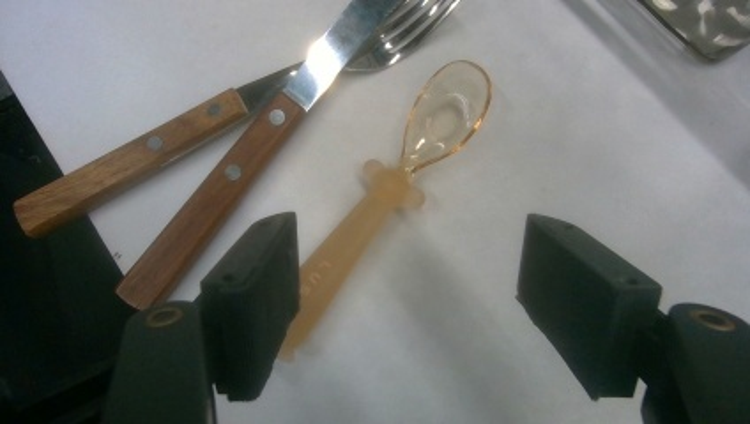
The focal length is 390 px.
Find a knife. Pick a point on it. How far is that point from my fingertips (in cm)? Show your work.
Where the fingertips would meet: at (404, 234), depth ≈ 11.2 cm
Knife: at (149, 281), depth ≈ 13.9 cm
Ahead = object depth − fingertip depth = 13.9 − 11.2 = 2.7 cm
Right of the fingertips ≈ -9.1 cm
Down from the fingertips ≈ 1.9 cm
Distance = √(ahead² + right² + down²) = √(2.7² + (-9.1)² + 1.9²) = 9.7 cm
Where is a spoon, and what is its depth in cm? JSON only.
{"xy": [446, 117], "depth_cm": 16.0}
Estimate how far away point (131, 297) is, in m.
0.138
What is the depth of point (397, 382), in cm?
14.3
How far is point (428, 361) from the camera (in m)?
0.144
